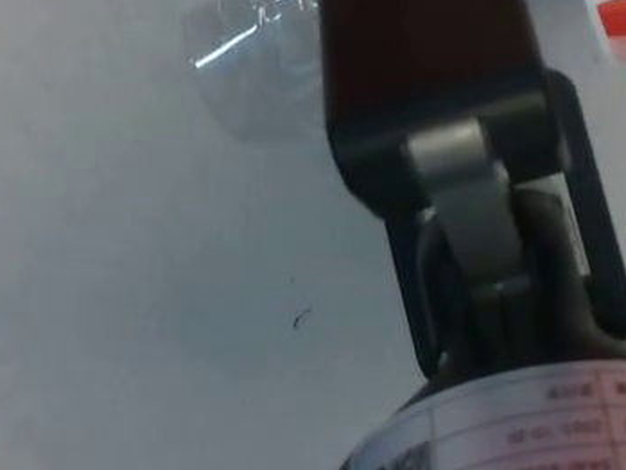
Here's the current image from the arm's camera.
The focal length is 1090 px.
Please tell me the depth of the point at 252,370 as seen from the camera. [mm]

492 millimetres

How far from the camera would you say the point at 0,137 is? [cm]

40.3 centimetres

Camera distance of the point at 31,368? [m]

0.509 metres

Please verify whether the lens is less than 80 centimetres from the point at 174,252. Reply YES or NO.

YES

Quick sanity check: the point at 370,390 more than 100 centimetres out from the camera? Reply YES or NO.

NO

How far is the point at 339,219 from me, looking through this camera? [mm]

415 millimetres

